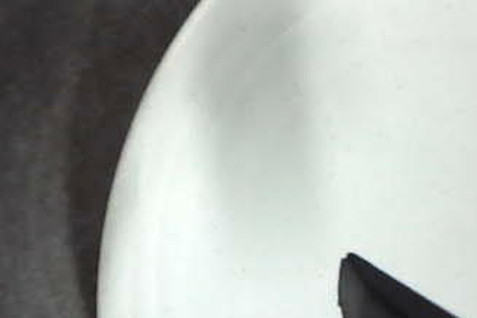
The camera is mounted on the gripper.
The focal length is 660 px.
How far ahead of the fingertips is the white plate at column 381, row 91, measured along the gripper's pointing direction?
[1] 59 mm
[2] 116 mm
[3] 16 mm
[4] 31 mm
[1]
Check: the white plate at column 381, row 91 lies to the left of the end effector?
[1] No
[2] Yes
[1]
